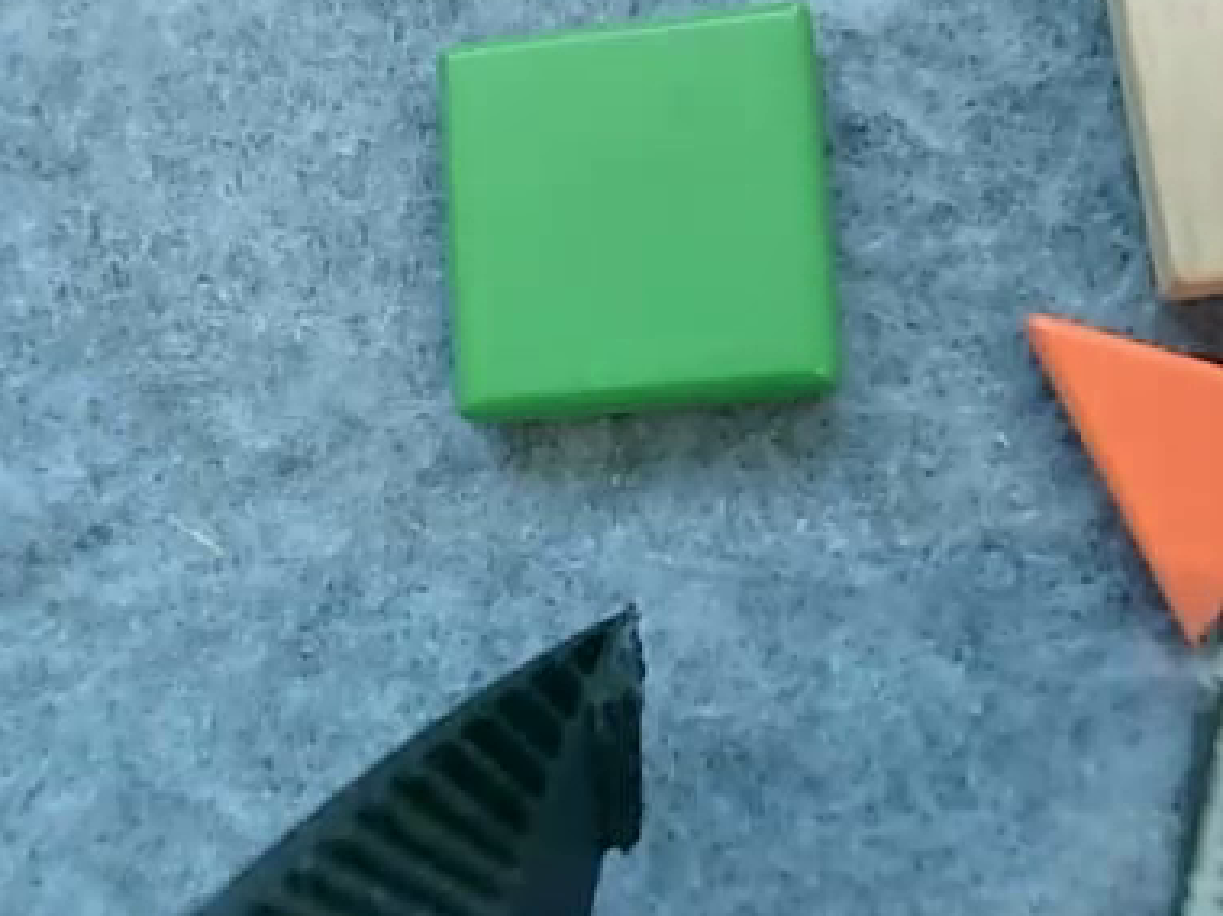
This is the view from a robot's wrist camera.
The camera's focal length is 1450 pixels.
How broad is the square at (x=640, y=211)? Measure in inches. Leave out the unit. 1.4
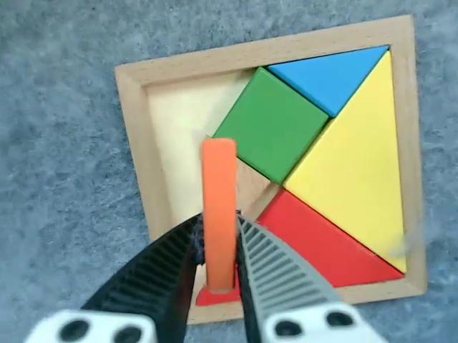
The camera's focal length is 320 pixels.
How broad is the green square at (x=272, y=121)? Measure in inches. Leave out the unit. 1.4
